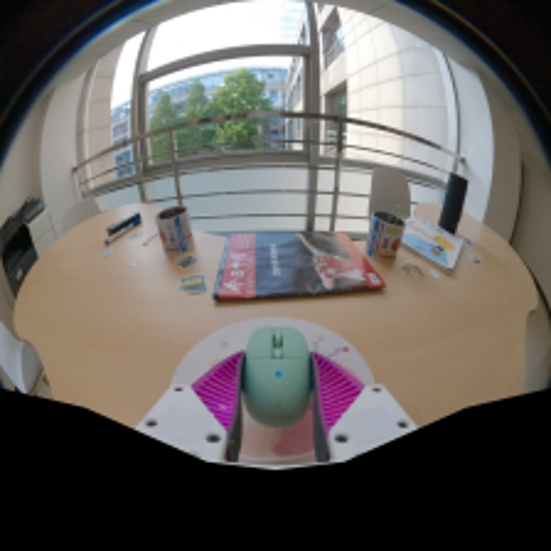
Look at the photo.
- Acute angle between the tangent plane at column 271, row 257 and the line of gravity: 89 degrees
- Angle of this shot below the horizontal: 38 degrees
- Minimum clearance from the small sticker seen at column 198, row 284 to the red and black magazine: 1.7cm
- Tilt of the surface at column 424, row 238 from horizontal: 0 degrees
